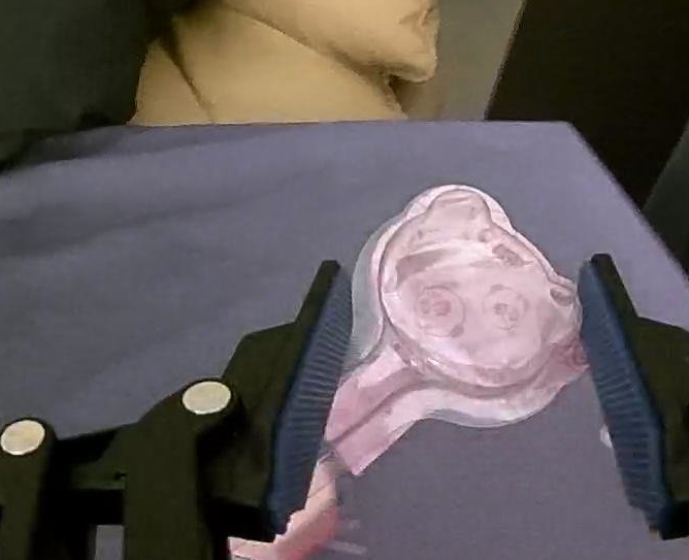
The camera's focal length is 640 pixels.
nearer of point x=62, y=68 and point x=616, y=80 = Point x=62, y=68
point x=276, y=78 z distance from camera = 55.9 centimetres
measured distance point x=62, y=68 to point x=591, y=456 = 39.8 centimetres
camera-to-point x=591, y=456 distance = 29.8 centimetres
point x=363, y=542 z-depth = 26.4 centimetres
point x=62, y=165 z-depth = 39.3 centimetres
camera range to point x=77, y=275 = 34.1 centimetres
